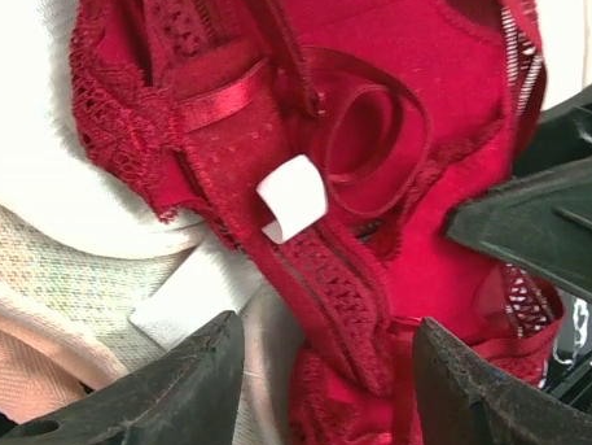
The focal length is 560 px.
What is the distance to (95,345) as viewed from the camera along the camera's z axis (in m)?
0.139

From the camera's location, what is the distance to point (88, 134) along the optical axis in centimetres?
13.5

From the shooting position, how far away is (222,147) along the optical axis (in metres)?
0.145

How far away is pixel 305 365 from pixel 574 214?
101 millimetres

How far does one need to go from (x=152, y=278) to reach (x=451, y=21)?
4.46 inches

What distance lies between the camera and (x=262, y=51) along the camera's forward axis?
14.5cm

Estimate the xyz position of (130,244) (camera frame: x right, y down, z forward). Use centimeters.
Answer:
(-4.2, 0.6, 14.8)

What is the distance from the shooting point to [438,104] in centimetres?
17.1

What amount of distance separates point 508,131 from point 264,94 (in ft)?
0.284

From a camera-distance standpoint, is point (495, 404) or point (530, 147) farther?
point (530, 147)

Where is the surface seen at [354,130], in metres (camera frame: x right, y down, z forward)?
(0.016, -0.025, 0.155)

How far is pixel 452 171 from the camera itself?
0.176m

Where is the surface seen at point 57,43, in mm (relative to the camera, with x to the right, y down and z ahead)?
(-57, -43, 141)

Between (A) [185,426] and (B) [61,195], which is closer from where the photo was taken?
(A) [185,426]

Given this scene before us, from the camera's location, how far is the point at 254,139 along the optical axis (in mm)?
151

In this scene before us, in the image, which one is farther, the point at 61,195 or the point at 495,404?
the point at 61,195

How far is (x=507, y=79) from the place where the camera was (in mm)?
178

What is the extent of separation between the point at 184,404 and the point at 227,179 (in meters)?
0.069

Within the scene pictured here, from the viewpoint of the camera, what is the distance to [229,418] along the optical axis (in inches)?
5.19

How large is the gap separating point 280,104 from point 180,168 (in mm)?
31

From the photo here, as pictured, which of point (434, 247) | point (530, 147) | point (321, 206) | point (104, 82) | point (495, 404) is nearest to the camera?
point (495, 404)

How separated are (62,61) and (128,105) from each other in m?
0.023

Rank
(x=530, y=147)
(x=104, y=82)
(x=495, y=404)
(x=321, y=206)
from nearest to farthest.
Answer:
1. (x=495, y=404)
2. (x=104, y=82)
3. (x=321, y=206)
4. (x=530, y=147)
